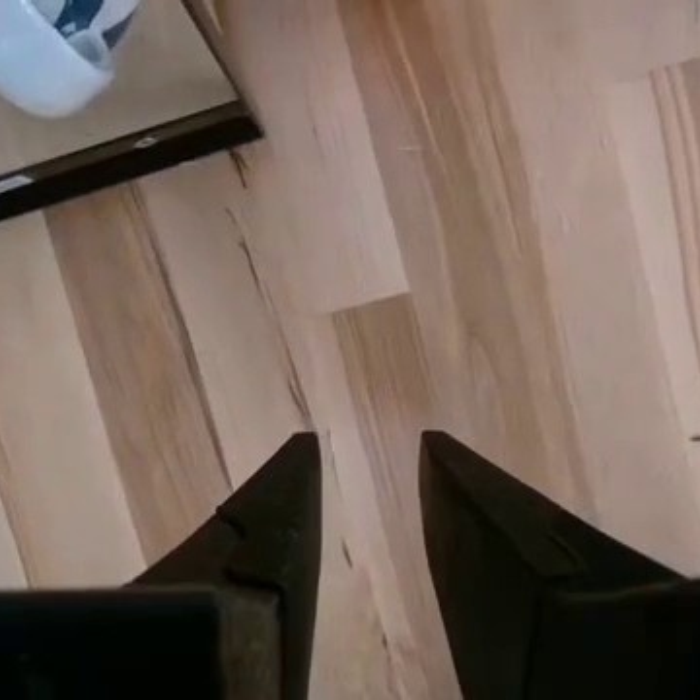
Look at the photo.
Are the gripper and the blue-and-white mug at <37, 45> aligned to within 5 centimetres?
no

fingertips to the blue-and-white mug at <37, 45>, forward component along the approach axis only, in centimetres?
Around 3.2 centimetres to go.

